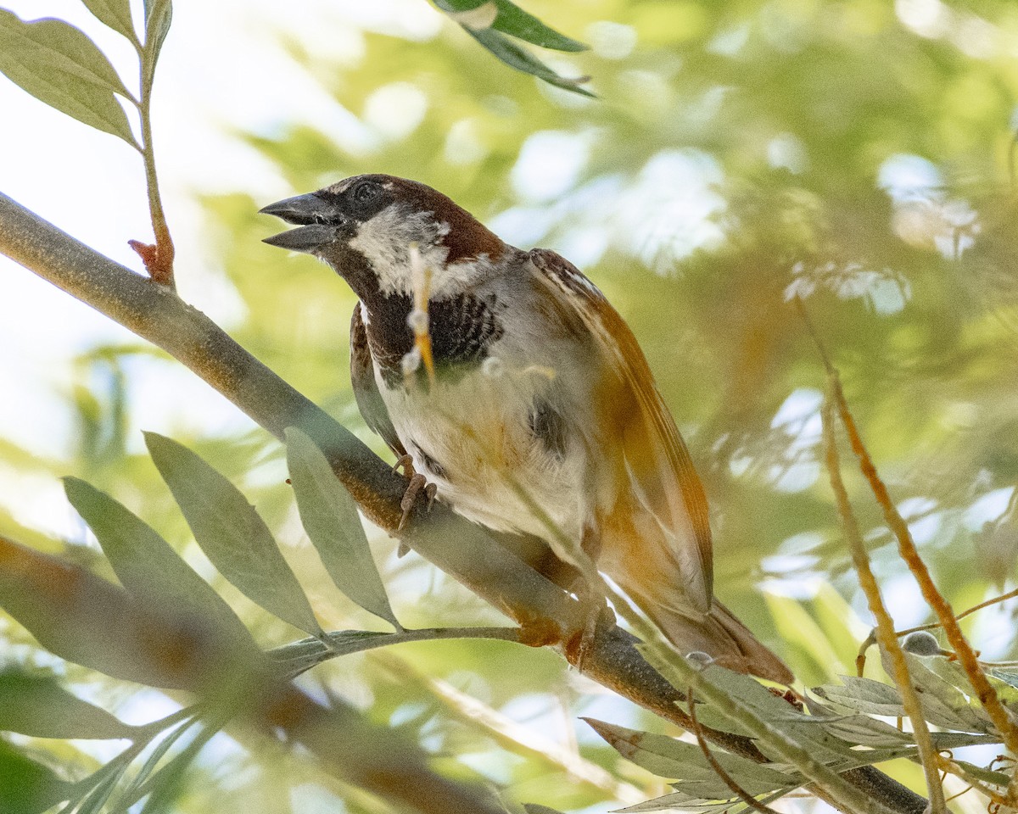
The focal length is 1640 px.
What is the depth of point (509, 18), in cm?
18.7
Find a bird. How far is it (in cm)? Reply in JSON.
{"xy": [521, 398], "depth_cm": 30.6}
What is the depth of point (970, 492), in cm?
28.4
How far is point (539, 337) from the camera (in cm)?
31.0
